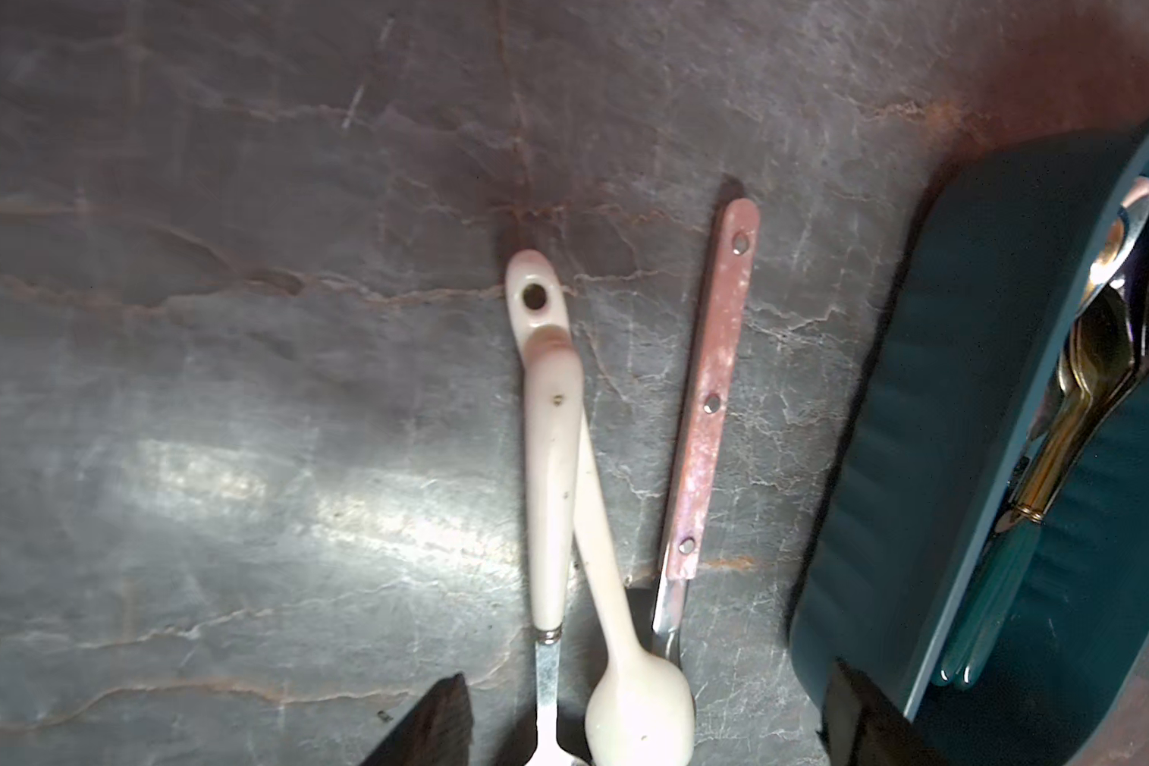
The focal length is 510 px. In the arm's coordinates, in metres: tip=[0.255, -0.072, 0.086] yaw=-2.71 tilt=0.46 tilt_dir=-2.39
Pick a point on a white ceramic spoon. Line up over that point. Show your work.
White ceramic spoon: pixel (636, 715)
Where the gripper would land: (561, 532)
Gap right in the picture ~ 0.019 m
Gap up in the picture ~ -0.062 m
Picture right, in the arm's axes = (cos(yaw), sin(yaw)) = (cos(-2.71), sin(-2.71)) = (-0.908, -0.418)
Picture up, in the arm's axes = (-sin(yaw), cos(yaw)) = (0.418, -0.908)
Move = gap right * picture right + gap up * picture up = 0.019 * (-0.908, -0.418) + (-0.062) * (0.418, -0.908) = (-0.043, 0.048) m
New position = tip + move = (0.255, -0.072) + (-0.043, 0.048) = (0.212, -0.024) m
Distance to move = sqrt((-0.043)**2 + 0.048**2) = 0.064 m
Already lined up (within 0.02 m)? 0.064 >= 0.02, so no
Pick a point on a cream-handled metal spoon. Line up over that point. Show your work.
Cream-handled metal spoon: pixel (550, 470)
Where the gripper would land: (561, 532)
Gap right in the picture ~ -0.001 m
Gap up in the picture ~ 0.019 m
Picture right, in the arm's axes = (cos(yaw), sin(yaw)) = (cos(-2.71), sin(-2.71)) = (-0.908, -0.418)
Picture up, in the arm's axes = (-sin(yaw), cos(yaw)) = (0.418, -0.908)
Move = gap right * picture right + gap up * picture up = -0.001 * (-0.908, -0.418) + 0.019 * (0.418, -0.908) = (0.009, -0.017) m
New position = tip + move = (0.255, -0.072) + (0.009, -0.017) = (0.264, -0.089) m
Distance to move = sqrt(0.009**2 + (-0.017)**2) = 0.019 m
Already lined up (within 0.02 m)? 0.019 < 0.02, so yes
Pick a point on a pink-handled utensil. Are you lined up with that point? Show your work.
Pink-handled utensil: pixel (707, 399)
Where the gripper would land: (561, 532)
Gap right in the picture ~ 0.050 m
Gap up in the picture ~ 0.030 m
Picture right, in the arm's axes = (cos(yaw), sin(yaw)) = (cos(-2.71), sin(-2.71)) = (-0.908, -0.418)
Picture up, in the arm's axes = (-sin(yaw), cos(yaw)) = (0.418, -0.908)
Move = gap right * picture right + gap up * picture up = 0.050 * (-0.908, -0.418) + 0.030 * (0.418, -0.908) = (-0.033, -0.048) m
New position = tip + move = (0.255, -0.072) + (-0.033, -0.048) = (0.222, -0.120) m
Distance to move = sqrt((-0.033)**2 + (-0.048)**2) = 0.058 m
Lined up (within 0.02 m)? 0.058 >= 0.02, so no
